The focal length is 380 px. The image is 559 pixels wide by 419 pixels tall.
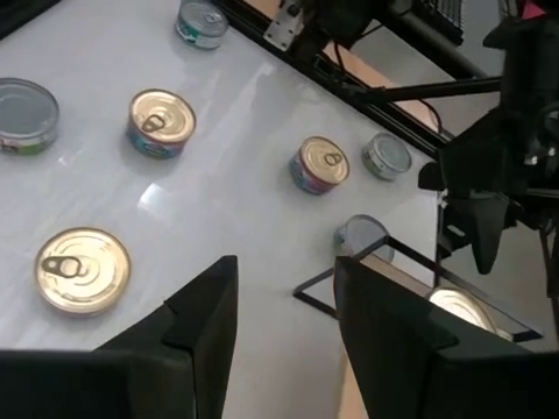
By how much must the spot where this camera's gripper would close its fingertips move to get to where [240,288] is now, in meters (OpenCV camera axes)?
(-0.051, 0.077, 0.354)

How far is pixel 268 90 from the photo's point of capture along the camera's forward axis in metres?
0.668

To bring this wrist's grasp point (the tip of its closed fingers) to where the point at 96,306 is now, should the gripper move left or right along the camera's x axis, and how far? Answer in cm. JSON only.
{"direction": "left", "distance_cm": 17.0}

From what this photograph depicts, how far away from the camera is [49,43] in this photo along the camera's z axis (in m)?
0.494

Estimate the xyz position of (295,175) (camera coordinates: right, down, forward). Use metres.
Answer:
(0.023, -0.053, 0.587)

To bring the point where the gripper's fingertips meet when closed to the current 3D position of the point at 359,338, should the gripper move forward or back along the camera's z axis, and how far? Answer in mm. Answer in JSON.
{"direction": "back", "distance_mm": 21}

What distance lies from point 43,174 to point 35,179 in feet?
0.038

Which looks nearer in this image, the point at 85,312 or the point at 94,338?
the point at 85,312

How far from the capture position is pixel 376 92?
2.526 feet

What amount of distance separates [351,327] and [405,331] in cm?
2.8

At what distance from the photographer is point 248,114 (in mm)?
616

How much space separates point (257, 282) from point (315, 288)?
0.086 meters

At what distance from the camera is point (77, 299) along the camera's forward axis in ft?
1.079

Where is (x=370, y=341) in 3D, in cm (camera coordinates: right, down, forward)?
(2.0, 2.9, 8.3)

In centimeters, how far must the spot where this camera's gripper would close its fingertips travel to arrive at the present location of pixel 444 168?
23.9

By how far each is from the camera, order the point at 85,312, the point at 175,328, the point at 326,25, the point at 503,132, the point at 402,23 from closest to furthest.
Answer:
the point at 175,328 → the point at 503,132 → the point at 85,312 → the point at 326,25 → the point at 402,23

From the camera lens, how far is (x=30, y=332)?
33.5 centimetres

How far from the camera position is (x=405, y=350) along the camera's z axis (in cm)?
6.9

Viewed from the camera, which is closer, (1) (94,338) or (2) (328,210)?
(1) (94,338)

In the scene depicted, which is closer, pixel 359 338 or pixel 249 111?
pixel 359 338

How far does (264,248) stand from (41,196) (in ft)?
0.906

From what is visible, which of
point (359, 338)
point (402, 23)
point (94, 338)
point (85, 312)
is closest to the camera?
point (359, 338)

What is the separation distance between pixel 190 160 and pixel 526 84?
15.03 inches

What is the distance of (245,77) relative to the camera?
65.6cm

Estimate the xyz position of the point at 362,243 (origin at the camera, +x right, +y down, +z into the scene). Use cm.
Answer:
(11.9, 5.0, 55.3)

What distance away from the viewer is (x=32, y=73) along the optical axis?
0.460m

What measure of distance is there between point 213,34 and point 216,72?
65 millimetres
